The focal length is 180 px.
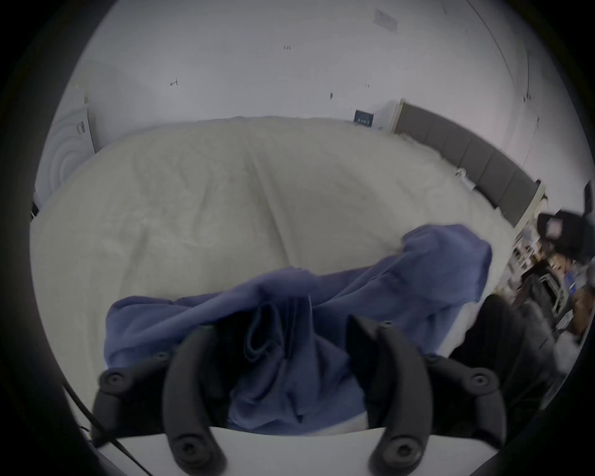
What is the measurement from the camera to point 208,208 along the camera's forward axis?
21.9cm

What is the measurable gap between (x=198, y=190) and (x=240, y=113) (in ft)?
3.035

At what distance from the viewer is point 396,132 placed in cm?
108.4

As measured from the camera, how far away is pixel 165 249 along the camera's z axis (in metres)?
0.165

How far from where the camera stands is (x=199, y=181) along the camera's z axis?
0.260 m

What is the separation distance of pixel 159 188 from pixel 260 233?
8.44 inches

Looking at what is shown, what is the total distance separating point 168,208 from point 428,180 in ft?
2.343

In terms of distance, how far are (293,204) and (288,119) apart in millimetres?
801

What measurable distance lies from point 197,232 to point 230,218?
0.046 metres

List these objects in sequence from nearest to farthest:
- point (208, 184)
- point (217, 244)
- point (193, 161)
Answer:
point (217, 244) → point (208, 184) → point (193, 161)

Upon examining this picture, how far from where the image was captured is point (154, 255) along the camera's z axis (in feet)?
0.517

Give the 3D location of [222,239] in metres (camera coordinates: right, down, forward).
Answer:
(-0.087, 0.001, 0.190)

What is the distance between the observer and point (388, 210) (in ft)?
0.952

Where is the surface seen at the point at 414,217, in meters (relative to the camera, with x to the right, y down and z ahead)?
(0.230, -0.042, 0.296)

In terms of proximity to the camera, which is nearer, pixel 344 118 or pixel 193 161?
pixel 193 161

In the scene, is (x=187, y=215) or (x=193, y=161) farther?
(x=193, y=161)

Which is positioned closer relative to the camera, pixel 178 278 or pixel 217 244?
pixel 178 278

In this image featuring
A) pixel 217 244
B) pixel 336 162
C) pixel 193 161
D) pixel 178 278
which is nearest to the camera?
pixel 178 278

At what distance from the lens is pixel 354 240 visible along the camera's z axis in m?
0.223

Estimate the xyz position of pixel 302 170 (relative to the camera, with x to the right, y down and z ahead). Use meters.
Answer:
(0.009, -0.135, 0.331)

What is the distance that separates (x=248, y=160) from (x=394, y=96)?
1.463 m

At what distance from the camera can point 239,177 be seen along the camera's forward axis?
281 mm

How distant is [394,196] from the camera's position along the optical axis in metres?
0.331
